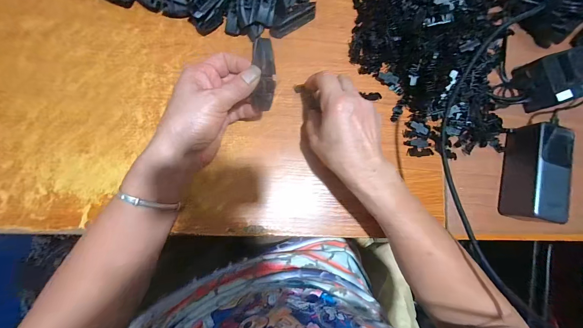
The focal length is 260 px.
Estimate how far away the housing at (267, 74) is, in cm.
27.2
